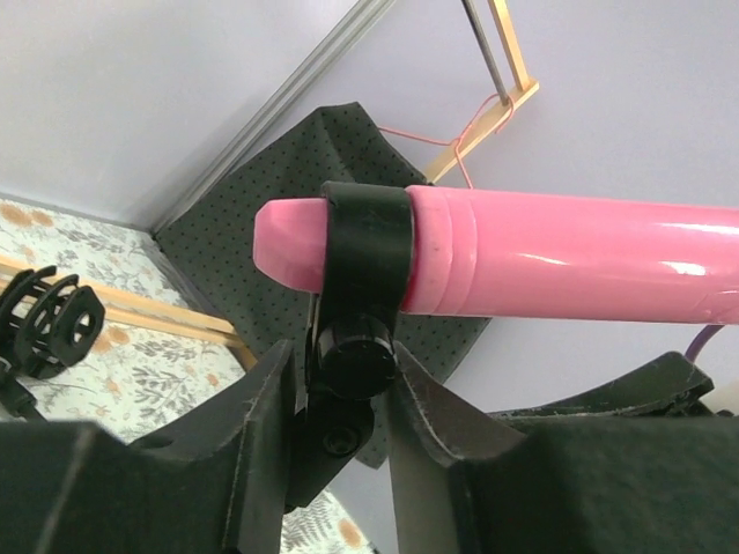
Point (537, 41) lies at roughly 72.4 centimeters from the camera.
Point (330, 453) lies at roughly 12.3 centimeters from the camera.
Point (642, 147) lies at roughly 67.4 centimeters from the camera.
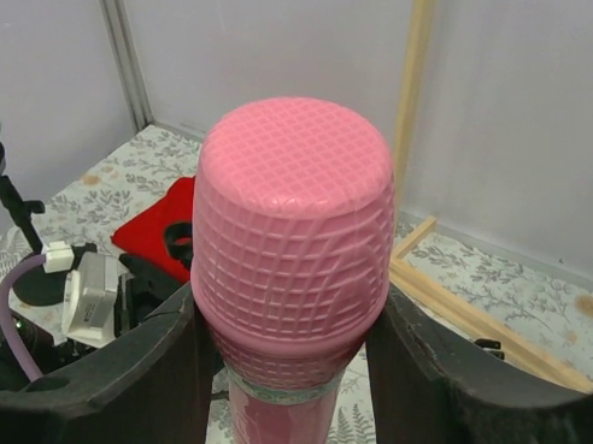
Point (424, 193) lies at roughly 84.0 centimeters from the camera.
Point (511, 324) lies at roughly 71.9 centimeters from the camera.
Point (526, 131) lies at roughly 68.5 centimeters from the camera.
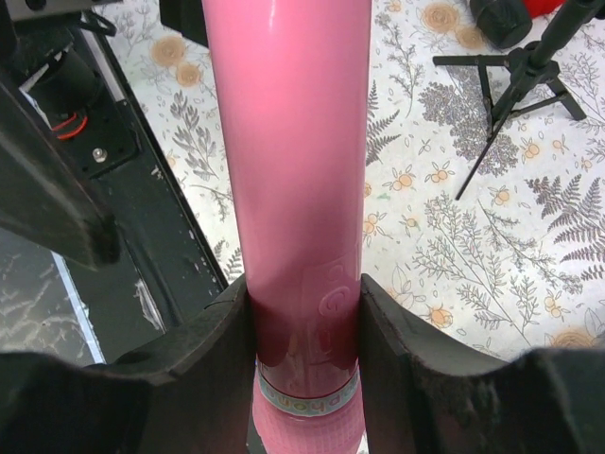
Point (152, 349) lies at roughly 8.0 centimeters from the camera.
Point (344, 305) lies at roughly 10.9 centimeters from the camera.
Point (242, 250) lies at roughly 10.7 centimeters from the camera.
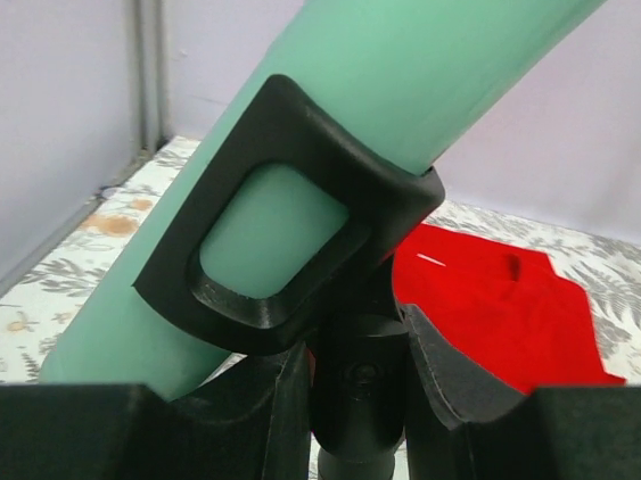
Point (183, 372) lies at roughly 9.8 centimeters from the camera.
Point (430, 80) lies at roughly 6.5 centimeters from the camera.
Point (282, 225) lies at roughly 7.6 centimeters from the camera.
